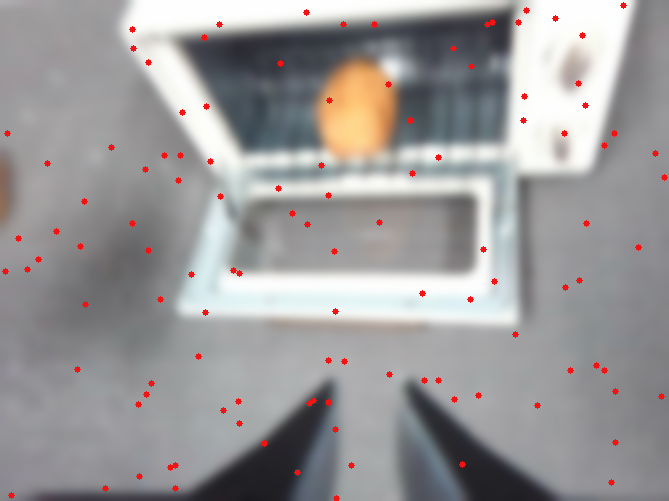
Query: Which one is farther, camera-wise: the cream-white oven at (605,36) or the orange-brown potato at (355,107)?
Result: orange-brown potato
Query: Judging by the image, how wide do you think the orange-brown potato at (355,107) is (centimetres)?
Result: 6.9
